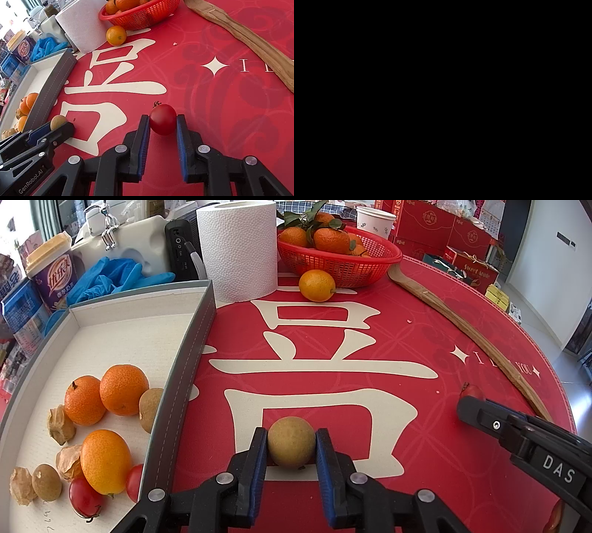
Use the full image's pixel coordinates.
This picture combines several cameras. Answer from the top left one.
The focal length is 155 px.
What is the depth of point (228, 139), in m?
0.107
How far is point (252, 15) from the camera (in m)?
0.193
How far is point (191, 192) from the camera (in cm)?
9.0
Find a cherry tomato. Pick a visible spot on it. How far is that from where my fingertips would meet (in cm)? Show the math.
Where the fingertips would meet: at (164, 122), depth ≈ 12.9 cm
Cherry tomato: at (163, 119), depth ≈ 11.3 cm
Forward = object depth - fingertip depth = 11.3 - 12.9 = -1.6 cm
Right of the fingertips ≈ -0.1 cm
Down from the fingertips ≈ -0.7 cm
Total distance = √(forward² + right² + down²) = √((-1.6)² + (-0.1)² + (-0.7)²) = 1.7 cm
